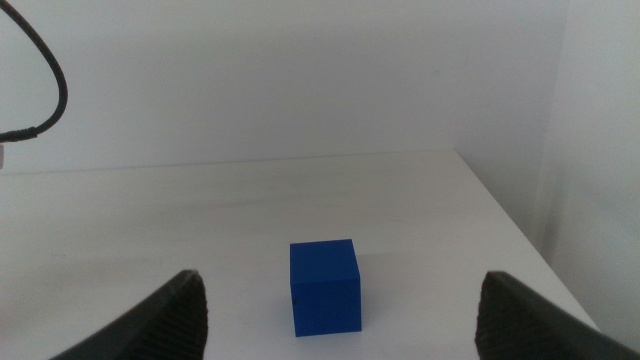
Input: What forward advance puts the fingertips level with the blue cube at pixel column 325, row 274? Measure in inches.
Output: ~7.0 inches
